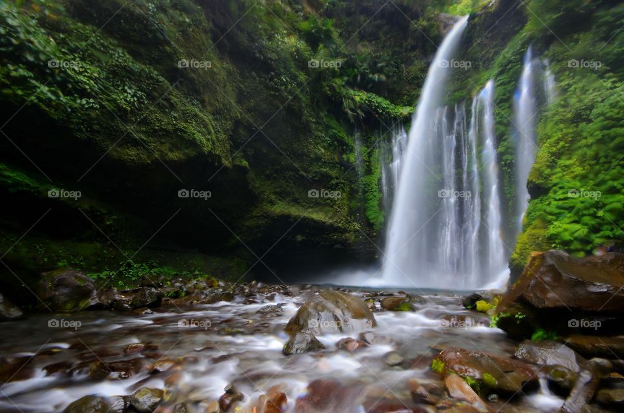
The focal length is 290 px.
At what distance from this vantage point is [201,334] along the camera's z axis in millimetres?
4383

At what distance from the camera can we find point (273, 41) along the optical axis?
34.7 ft

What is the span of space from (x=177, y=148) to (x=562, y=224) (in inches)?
359

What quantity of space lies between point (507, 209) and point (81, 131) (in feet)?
43.2

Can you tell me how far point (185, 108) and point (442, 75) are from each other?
14475 millimetres

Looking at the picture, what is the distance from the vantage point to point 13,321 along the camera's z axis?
464 centimetres

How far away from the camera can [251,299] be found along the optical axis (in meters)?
7.23

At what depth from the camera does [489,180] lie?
11438 millimetres

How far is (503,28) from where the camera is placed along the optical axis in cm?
1353

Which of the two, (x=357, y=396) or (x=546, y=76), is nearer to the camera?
(x=357, y=396)

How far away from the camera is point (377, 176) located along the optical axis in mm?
14242

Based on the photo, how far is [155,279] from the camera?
798 centimetres

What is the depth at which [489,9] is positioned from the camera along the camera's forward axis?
565 inches

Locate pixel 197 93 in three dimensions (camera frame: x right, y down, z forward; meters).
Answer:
(-3.38, -3.34, 8.45)

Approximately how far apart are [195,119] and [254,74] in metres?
3.21

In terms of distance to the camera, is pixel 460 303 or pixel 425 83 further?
pixel 425 83

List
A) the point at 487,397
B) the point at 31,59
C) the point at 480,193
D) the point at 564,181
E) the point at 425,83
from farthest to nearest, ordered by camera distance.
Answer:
the point at 425,83 > the point at 480,193 > the point at 564,181 > the point at 31,59 > the point at 487,397

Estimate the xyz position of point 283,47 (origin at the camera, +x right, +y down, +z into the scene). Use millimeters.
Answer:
(-1073, -6028, 10812)

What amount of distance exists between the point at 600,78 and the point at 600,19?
2512 mm

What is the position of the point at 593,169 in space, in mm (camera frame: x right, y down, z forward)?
(6078, -806, 6148)

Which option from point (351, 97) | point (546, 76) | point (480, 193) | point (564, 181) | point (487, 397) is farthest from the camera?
point (351, 97)

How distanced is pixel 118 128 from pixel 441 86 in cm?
1564
